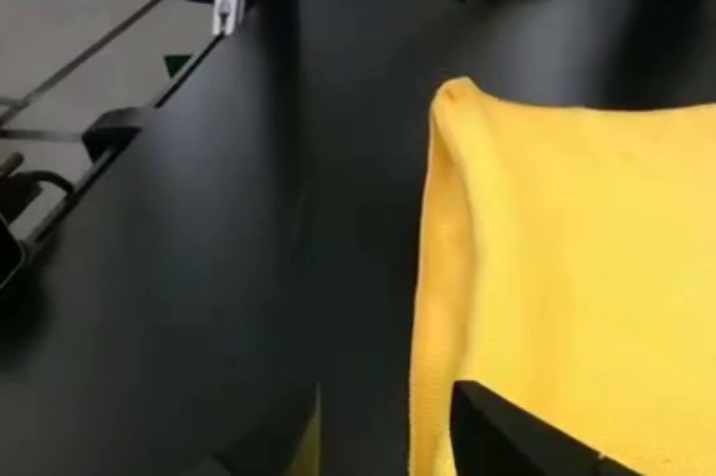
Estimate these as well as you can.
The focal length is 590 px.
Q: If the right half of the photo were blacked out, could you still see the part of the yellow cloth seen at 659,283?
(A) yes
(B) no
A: B
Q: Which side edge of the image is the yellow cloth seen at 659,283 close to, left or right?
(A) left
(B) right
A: B
